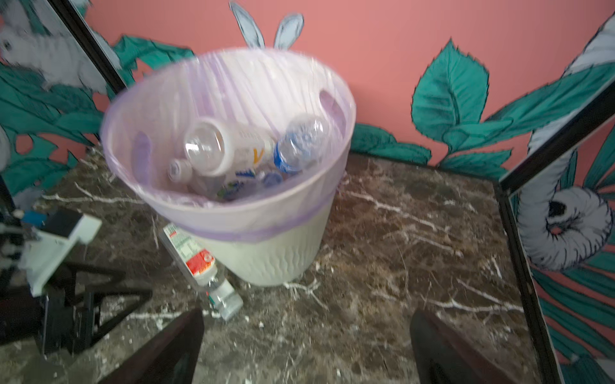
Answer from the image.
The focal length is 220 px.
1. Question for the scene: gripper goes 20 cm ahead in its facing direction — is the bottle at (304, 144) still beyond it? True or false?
True
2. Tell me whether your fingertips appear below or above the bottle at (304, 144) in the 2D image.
Below
